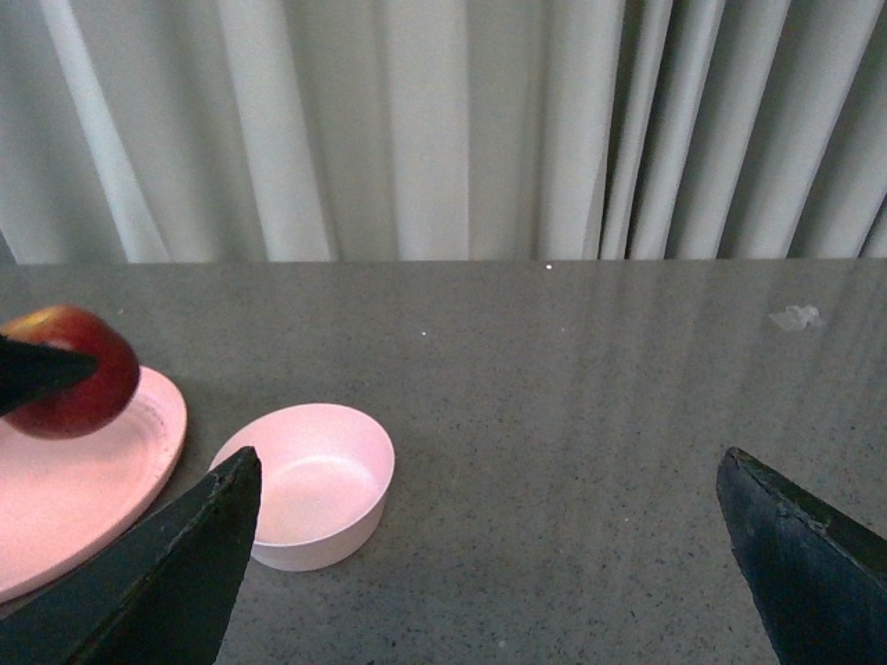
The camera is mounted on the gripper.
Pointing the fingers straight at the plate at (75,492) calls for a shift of 10.9 inches left and 8.9 inches down.
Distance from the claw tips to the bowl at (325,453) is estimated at 13.4 inches.
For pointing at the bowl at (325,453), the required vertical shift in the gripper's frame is down.
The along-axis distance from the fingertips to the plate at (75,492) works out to 8.3 inches.
